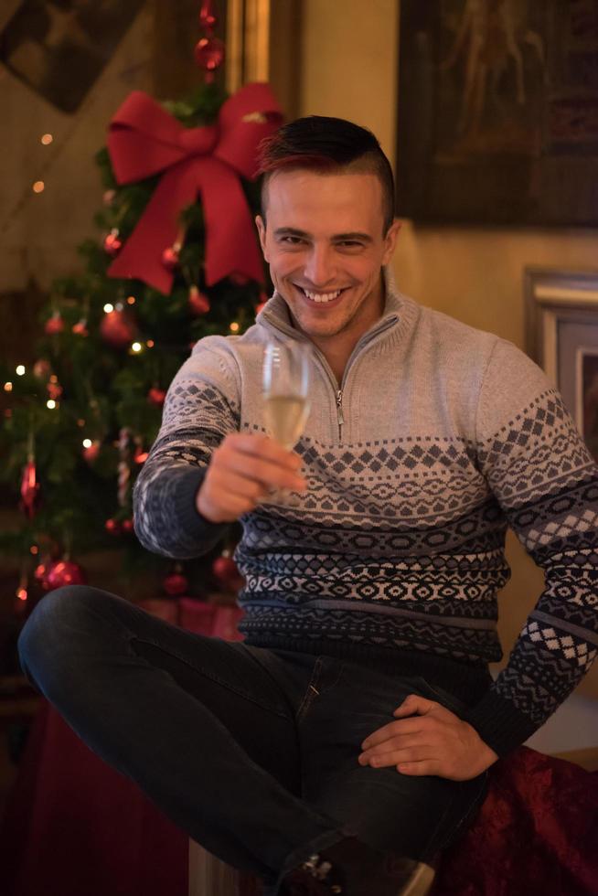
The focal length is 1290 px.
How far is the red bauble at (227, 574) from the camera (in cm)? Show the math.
Edges: (220, 556), (233, 589)
Physical span ≈ 8.6 cm
Span in the image = √((233 - 220)² + (589 - 556)²) = 35 px
Depth = focal length · physical span / span in the image = 1290 · 8.6 / 35 = 317.0 cm
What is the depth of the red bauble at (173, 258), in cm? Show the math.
Edges: (176, 241), (171, 271)
Physical span ≈ 7.1 cm
Span in the image = √((176 - 171)² + (271 - 241)²) = 30 px
Depth = focal length · physical span / span in the image = 1290 · 7.1 / 30 = 305.3 cm
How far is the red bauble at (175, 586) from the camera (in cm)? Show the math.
Edges: (175, 572), (175, 597)
Physical span ≈ 6.1 cm
Span in the image = 597 - 572 = 25 px
Depth = focal length · physical span / span in the image = 1290 · 6.1 / 25 = 314.8 cm
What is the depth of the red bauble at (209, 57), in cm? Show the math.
Edges: (208, 38), (208, 73)
Physical span ≈ 8.3 cm
Span in the image = 73 - 38 = 35 px
Depth = focal length · physical span / span in the image = 1290 · 8.3 / 35 = 305.9 cm
